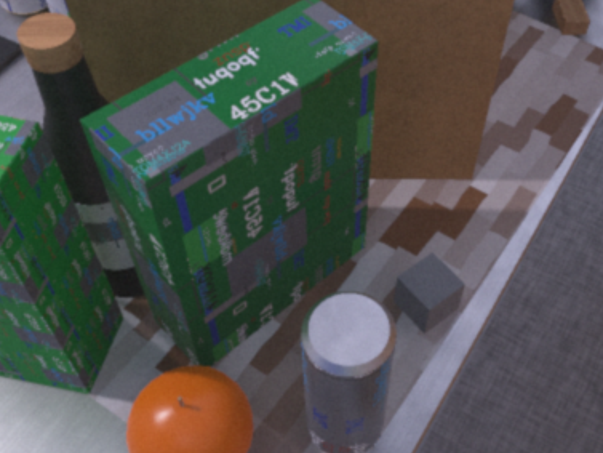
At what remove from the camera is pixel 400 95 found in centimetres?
57.3

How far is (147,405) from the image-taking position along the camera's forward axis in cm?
47.0

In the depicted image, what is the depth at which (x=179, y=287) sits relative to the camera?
18.16 inches

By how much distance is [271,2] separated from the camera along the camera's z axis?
51.0 centimetres

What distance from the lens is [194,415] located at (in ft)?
1.512

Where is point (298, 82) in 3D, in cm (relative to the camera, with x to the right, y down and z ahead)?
(-0.1, -8.0, 42.0)

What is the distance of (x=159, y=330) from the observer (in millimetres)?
576

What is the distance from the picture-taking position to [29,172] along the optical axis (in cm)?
41.4

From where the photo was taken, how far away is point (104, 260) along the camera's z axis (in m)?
0.552

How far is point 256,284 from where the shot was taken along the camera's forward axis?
52.5 cm
